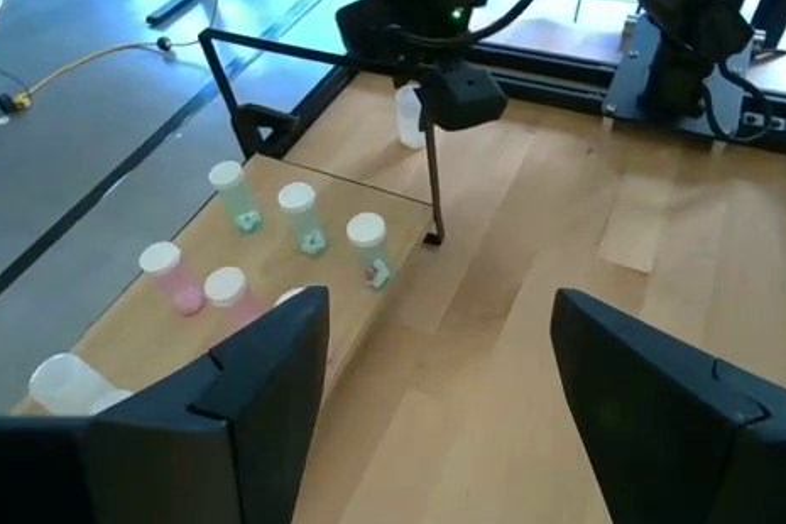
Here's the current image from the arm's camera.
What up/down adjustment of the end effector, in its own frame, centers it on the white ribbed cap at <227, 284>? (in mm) down: 104
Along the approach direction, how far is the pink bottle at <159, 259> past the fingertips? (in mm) 252
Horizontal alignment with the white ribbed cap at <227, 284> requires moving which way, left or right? left
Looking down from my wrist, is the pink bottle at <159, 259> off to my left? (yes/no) yes
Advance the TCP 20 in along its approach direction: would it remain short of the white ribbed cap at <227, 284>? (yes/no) no
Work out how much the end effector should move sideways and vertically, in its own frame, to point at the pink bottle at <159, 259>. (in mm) left: 173, down: 97
